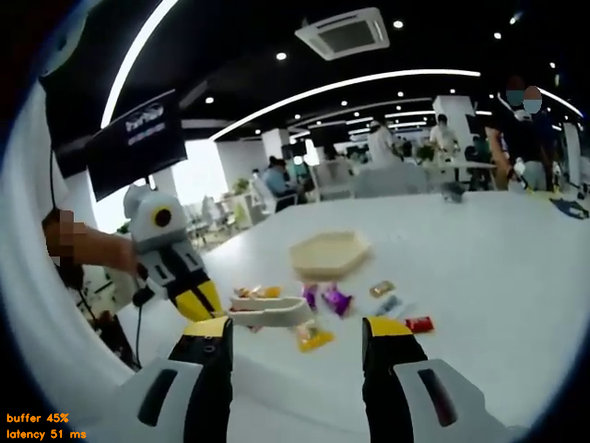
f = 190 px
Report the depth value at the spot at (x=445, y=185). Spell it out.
Six hundred eighty-seven millimetres
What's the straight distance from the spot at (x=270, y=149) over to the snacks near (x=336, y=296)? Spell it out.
Six thousand two hundred ninety-seven millimetres
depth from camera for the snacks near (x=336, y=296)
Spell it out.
Three hundred sixteen millimetres
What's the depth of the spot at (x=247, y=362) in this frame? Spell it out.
Two hundred thirty-five millimetres
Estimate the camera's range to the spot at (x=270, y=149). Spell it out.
Five thousand nine hundred twenty-four millimetres
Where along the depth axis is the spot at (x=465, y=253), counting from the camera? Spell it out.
Three hundred thirty-three millimetres
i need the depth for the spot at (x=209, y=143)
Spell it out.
Five thousand fifty-seven millimetres
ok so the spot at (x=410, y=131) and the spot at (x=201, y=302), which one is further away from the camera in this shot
The spot at (x=410, y=131)
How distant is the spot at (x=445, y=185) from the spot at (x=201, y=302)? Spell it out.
Nine hundred sixty-one millimetres
